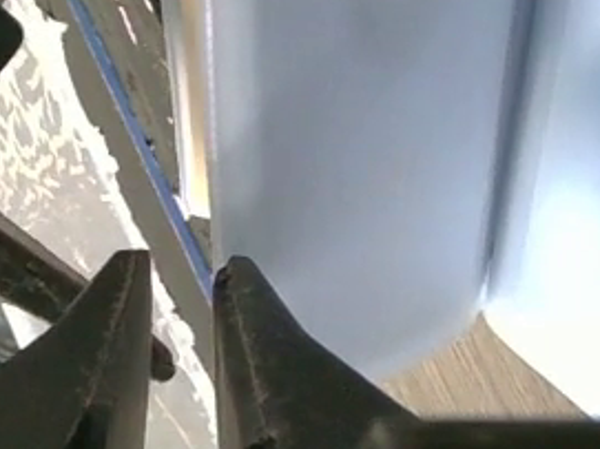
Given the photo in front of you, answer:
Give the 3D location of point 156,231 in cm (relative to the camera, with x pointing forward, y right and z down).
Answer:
(37.1, -5.7, 0.2)

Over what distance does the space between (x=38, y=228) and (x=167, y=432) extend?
16.0 cm

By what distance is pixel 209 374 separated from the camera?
379 millimetres

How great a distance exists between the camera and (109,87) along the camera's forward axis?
14.07 inches

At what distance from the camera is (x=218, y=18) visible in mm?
128

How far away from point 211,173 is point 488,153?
0.177 ft

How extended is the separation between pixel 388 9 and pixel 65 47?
27.1 centimetres

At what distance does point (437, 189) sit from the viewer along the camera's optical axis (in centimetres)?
17.0

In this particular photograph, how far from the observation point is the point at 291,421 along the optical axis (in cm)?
8.3

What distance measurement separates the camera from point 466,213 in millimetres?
177

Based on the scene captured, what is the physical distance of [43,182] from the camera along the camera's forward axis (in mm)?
507

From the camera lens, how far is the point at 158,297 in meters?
0.405

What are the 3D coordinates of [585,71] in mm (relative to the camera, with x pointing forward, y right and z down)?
(153, 44, -24)

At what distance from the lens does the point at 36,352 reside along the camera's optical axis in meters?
0.099

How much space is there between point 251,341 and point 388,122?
0.062 m

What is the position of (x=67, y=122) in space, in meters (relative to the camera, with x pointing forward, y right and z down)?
(0.424, -0.106, -0.046)
